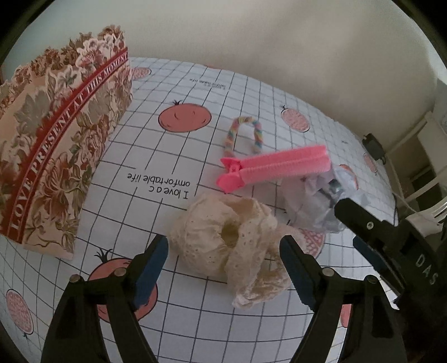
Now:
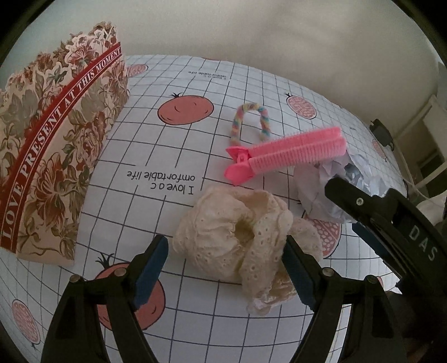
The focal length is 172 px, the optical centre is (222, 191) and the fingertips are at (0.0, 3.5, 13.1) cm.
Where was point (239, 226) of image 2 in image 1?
[227, 229]
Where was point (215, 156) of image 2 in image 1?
[209, 164]
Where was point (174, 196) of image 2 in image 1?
[170, 200]
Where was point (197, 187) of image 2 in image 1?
[191, 192]
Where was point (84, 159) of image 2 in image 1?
[88, 159]
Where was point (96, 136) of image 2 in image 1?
[99, 138]
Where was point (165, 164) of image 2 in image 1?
[163, 169]
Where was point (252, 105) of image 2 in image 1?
[247, 118]
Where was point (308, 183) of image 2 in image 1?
[294, 195]
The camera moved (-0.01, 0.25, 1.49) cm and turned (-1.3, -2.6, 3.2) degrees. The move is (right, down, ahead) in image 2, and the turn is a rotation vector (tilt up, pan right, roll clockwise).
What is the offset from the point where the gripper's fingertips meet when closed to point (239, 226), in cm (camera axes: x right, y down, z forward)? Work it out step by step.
Same point in image 1: (227, 229)
Lens distortion: small
Corrected for the turn = (227, 229) rotated by (1.3, 2.6, -3.2) degrees = (237, 224)
Disparity in x = 237 - 239 = -2 px, too small to triangulate
Estimated depth ≈ 11.1 cm
Right of the camera = (x - centre x) · depth / focal length = (239 - 222) · 11.1 / 172 = 1.1 cm
Down from the camera = (y - centre y) · depth / focal length = (226 - 191) · 11.1 / 172 = 2.3 cm
Offset = (right, down, depth) - fingertips = (1.1, 2.3, 11.1) - (0.0, 3.5, 13.1) = (1.1, -1.2, -2.0) cm
Between the fingers? maybe
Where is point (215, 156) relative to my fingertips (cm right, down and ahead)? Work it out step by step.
Same point in image 1: (209, 164)
Lens distortion: small
Corrected for the turn = (209, 164) rotated by (1.3, 2.6, -3.2) degrees = (215, 161)
Disparity in y = 161 - 156 = 5 px, too small to triangulate
Estimated depth ≈ 17.1 cm
Right of the camera = (x - centre x) · depth / focal length = (215 - 222) · 17.1 / 172 = -0.7 cm
Down from the camera = (y - centre y) · depth / focal length = (156 - 191) · 17.1 / 172 = -3.5 cm
Offset = (right, down, depth) - fingertips = (-0.7, -3.5, 17.1) - (0.0, 3.5, 13.1) = (-0.7, -7.0, 4.0) cm
Between the fingers? no
